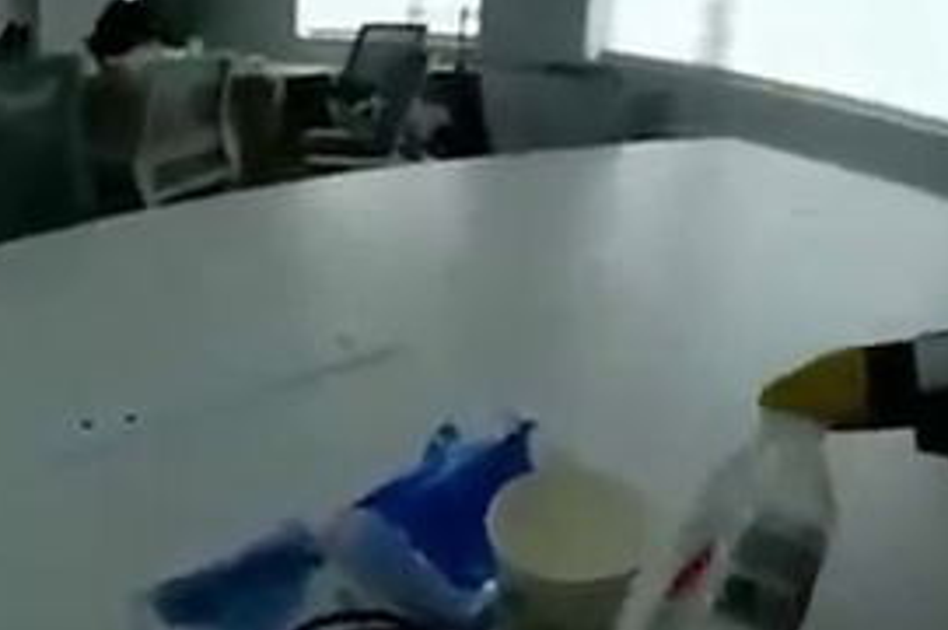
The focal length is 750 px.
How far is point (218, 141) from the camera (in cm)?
230.0
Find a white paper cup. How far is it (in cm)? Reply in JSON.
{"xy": [568, 523], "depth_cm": 31.1}
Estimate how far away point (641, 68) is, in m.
2.626
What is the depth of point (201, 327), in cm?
59.1
